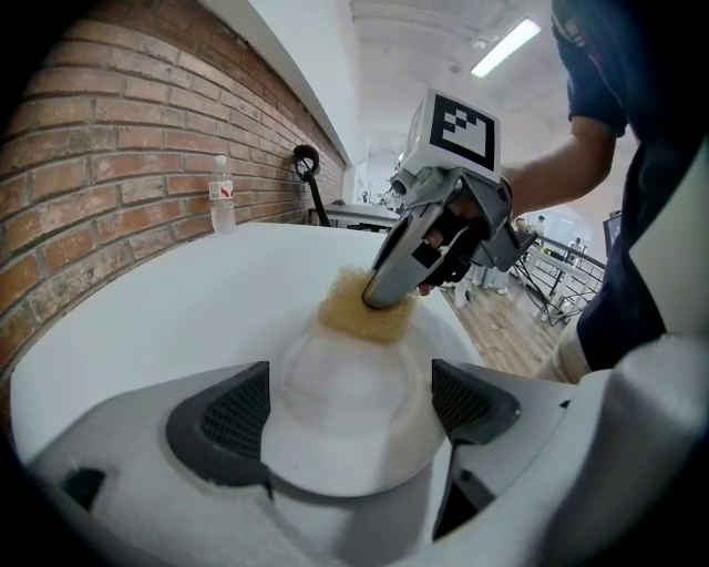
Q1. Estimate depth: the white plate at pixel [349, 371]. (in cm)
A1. 11.7 cm

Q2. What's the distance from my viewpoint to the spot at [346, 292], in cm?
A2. 15.6 cm

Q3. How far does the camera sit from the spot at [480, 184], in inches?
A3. 3.5 in

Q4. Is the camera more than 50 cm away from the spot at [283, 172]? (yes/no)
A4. yes

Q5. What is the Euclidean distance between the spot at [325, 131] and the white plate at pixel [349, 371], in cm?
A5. 172.0 cm

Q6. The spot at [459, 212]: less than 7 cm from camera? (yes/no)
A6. no

